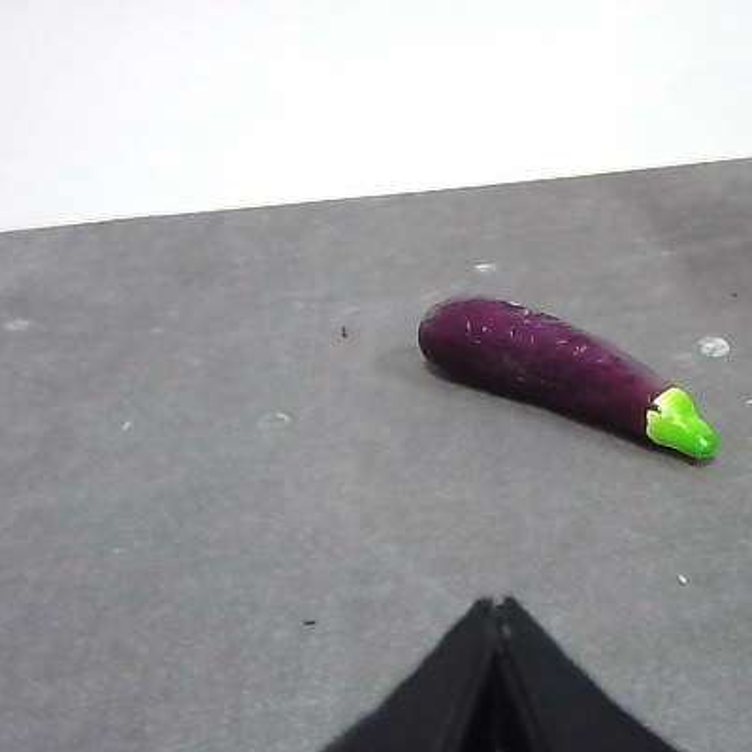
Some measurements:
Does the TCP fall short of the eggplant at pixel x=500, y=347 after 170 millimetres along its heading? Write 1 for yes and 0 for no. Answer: 1
